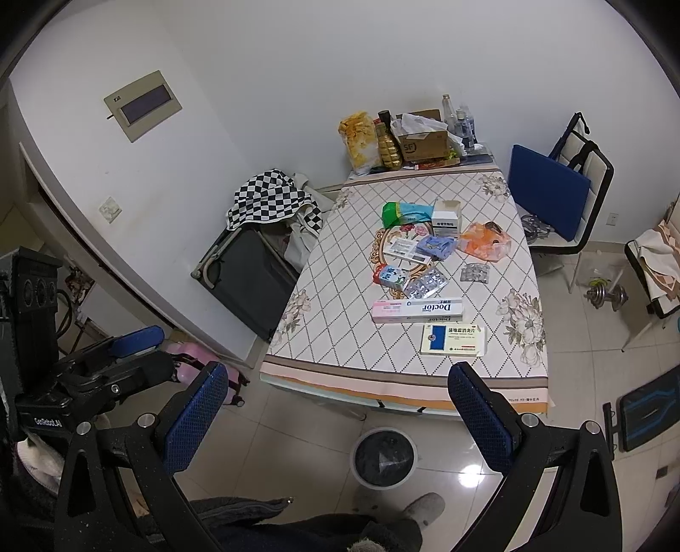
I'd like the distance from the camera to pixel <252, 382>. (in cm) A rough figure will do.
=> 146 cm.
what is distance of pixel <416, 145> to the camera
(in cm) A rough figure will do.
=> 89 cm.
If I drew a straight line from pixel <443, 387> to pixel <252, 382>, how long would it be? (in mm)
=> 1290 mm.
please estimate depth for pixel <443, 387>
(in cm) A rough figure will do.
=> 45 cm.
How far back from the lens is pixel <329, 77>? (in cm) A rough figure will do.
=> 89 cm.
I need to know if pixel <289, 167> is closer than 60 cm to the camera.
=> No.
